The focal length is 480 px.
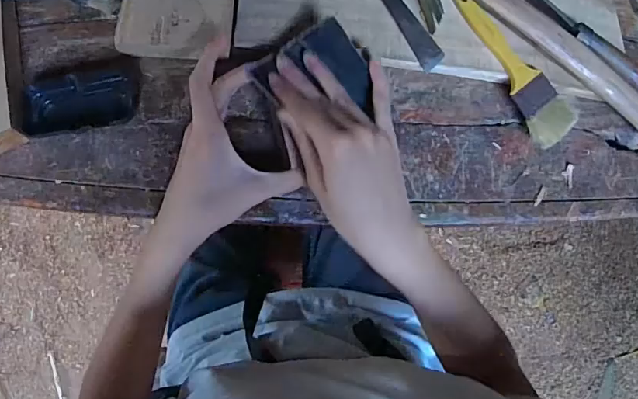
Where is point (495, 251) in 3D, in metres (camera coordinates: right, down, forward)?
(0.520, 0.164, 1.331)

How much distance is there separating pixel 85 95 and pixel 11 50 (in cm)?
9.5

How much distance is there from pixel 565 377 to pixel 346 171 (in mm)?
1385

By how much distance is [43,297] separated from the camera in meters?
1.17

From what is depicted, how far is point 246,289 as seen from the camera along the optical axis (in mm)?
607

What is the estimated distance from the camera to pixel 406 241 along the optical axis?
348 mm

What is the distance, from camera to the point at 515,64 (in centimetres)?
41.2

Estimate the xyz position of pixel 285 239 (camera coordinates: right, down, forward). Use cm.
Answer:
(-4.9, 6.0, 71.6)

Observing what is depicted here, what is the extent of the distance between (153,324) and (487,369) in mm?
304

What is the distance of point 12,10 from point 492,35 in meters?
0.48

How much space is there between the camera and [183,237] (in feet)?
1.16

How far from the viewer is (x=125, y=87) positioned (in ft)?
1.28

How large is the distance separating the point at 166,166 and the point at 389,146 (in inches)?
7.39

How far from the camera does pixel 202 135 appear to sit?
339 millimetres

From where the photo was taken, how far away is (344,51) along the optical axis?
378 mm

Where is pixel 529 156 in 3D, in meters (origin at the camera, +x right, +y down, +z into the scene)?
(0.206, -0.034, 0.429)

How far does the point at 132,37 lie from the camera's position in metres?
0.37

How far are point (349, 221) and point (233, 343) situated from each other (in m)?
0.28
